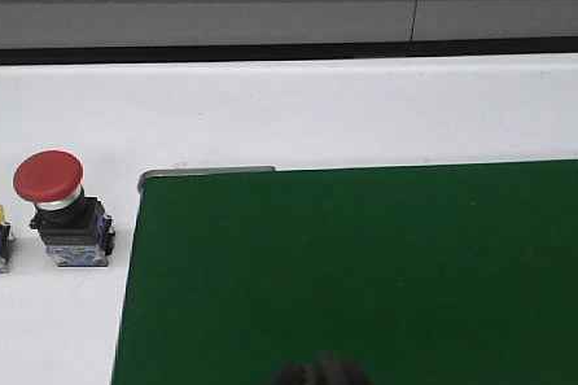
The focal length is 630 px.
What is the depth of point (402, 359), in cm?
30.1
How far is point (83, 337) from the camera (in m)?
0.386
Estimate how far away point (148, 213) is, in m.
0.355
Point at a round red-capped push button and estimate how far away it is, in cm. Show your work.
Pixel: (48, 176)
Opposite edges: (14, 176), (80, 176)
Size in pixels = 80 - 14 = 66 px
Real size: about 3.7 cm
Depth = focal length * real size / size in pixels = 630 * 3.7 / 66 = 35.3 cm
